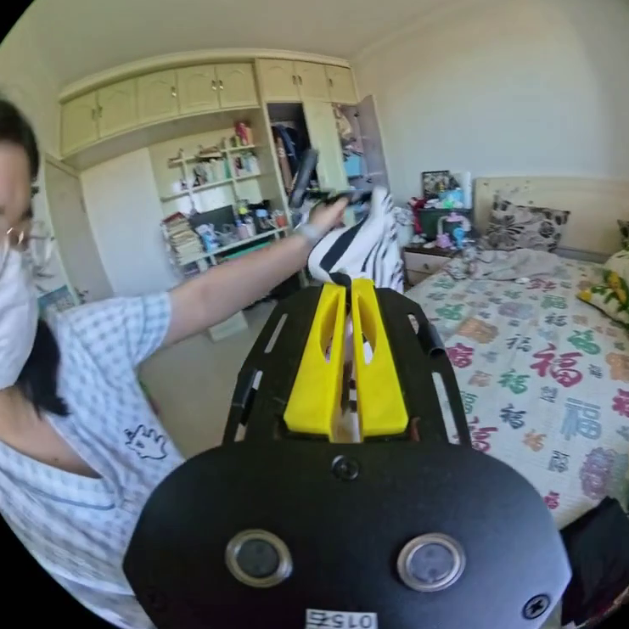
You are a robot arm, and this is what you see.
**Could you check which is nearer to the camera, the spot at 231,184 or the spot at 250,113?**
the spot at 250,113

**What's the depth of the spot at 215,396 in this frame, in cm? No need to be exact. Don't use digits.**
one hundred eighty-seven centimetres

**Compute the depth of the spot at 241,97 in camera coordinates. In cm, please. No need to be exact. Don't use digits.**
one hundred eighty-one centimetres

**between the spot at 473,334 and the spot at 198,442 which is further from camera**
the spot at 198,442

